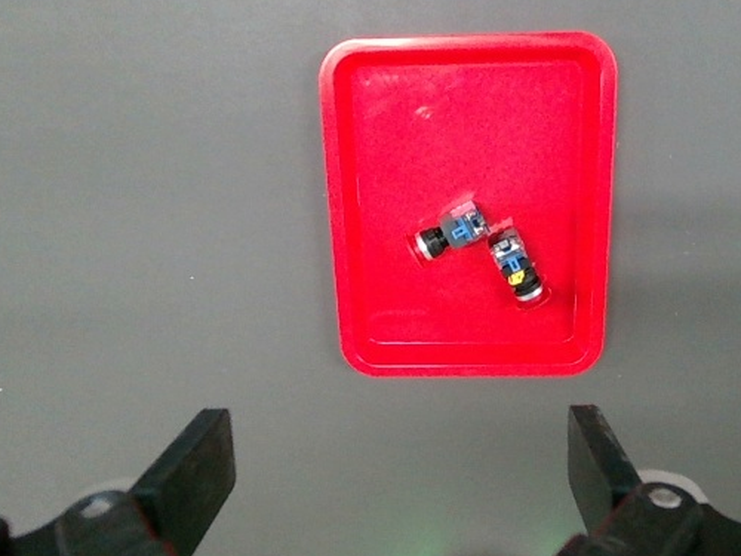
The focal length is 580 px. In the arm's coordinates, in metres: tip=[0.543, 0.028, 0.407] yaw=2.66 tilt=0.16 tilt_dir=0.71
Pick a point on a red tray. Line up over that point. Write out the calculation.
Red tray: pixel (498, 120)
Spot straight below the gripper: (452, 193)
Offset right in the picture ≈ 0.045 m
Offset up in the picture ≈ 0.069 m
Picture right, in the arm's axes = (cos(yaw), sin(yaw)) = (cos(2.66), sin(2.66)) = (-0.886, 0.463)
Picture up, in the arm's axes = (-sin(yaw), cos(yaw)) = (-0.463, -0.886)
Move = offset right · picture right + offset up · picture up = 0.045 · (-0.886, 0.463) + 0.069 · (-0.463, -0.886) = (-0.072, -0.040) m
New position = tip + move = (0.543, 0.028) + (-0.072, -0.040) = (0.471, -0.012) m
Distance to move = √((-0.072)² + (-0.040)²) = 0.082 m
Lined up already (within 0.02 m)? 0.082 ≥ 0.02, so no
